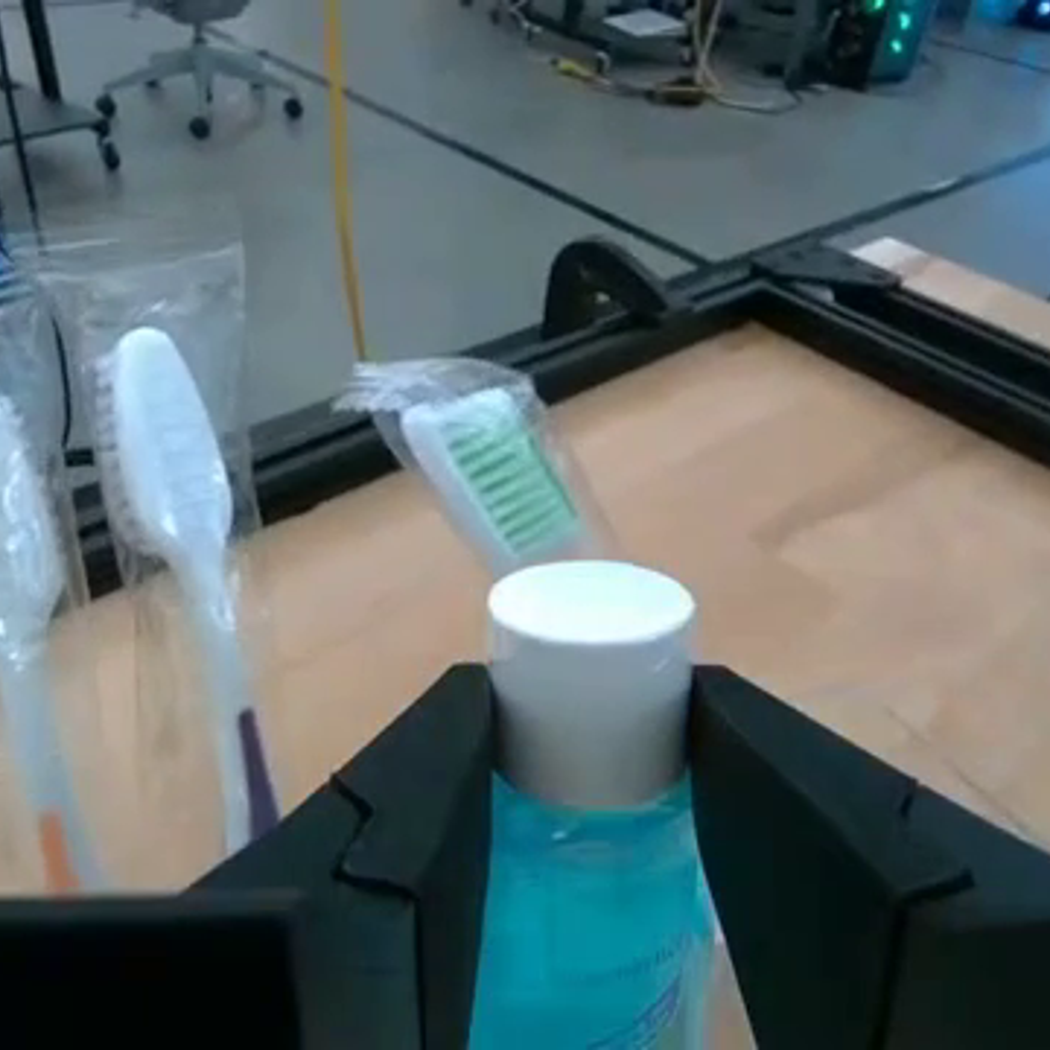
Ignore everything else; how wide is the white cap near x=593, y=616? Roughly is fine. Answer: About 2 centimetres.
